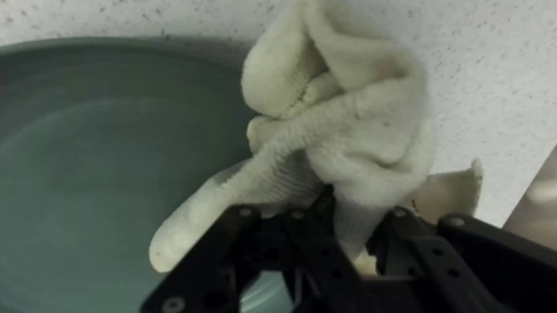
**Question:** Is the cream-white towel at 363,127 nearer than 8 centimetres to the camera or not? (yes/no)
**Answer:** no

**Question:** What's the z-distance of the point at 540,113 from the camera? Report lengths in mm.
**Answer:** In this image, the depth of the point at 540,113 is roughly 254 millimetres.

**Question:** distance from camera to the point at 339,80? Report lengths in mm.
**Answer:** Seen from the camera, the point at 339,80 lies at a depth of 129 millimetres.

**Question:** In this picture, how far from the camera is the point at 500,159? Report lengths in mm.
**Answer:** From the lens, the point at 500,159 is about 276 millimetres away.

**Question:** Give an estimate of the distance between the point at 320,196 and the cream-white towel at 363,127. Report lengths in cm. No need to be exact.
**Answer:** The vector from the point at 320,196 to the cream-white towel at 363,127 has a length of 4 centimetres.

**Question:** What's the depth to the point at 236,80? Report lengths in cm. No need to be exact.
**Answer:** Along the camera's viewing axis, the point at 236,80 is 18 centimetres out.

